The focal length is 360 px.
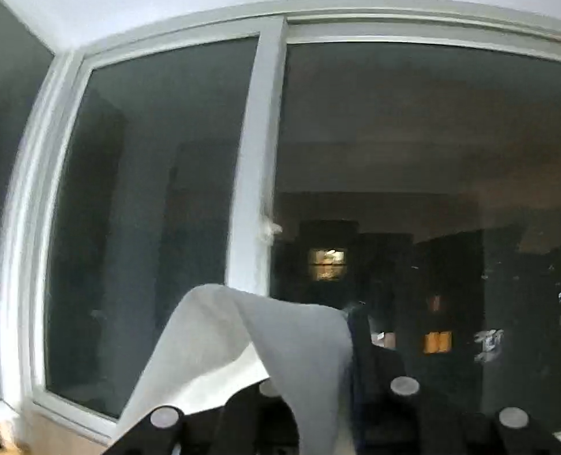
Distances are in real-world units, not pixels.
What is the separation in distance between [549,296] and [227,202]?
2.290 ft

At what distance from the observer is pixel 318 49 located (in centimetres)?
78.1

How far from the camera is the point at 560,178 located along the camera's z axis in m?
0.60

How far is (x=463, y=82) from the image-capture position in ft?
2.26

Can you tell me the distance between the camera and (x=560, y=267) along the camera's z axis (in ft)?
1.88

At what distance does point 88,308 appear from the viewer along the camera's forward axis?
783mm

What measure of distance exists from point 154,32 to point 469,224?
0.95 meters

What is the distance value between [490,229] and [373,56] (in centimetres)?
46.7

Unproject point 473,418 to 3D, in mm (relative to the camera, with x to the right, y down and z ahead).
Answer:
(45, 47, 69)

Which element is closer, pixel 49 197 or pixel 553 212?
pixel 553 212

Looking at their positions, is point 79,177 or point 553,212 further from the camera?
point 79,177

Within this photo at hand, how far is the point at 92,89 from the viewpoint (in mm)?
933

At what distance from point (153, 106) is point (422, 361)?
0.85 metres

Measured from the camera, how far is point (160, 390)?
11.4 centimetres

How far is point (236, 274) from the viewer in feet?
2.27

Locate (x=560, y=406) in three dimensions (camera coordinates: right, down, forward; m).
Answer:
(0.571, 0.388, 0.517)

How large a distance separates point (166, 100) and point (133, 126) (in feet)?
0.35

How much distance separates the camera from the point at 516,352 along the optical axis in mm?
568

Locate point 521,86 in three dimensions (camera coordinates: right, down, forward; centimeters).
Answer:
(54.9, -33.8, 65.7)

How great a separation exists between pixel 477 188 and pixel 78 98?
111.0 cm
